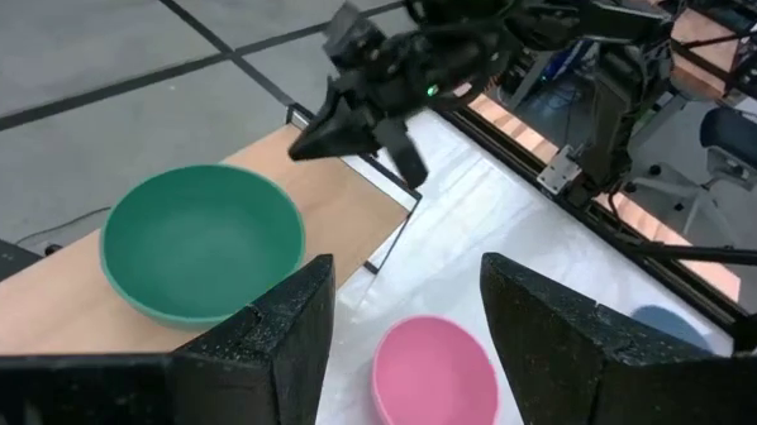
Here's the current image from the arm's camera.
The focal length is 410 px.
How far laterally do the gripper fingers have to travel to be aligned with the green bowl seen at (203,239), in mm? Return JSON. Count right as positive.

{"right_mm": -156}

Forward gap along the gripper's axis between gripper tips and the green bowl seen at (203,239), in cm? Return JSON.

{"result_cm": 22.3}

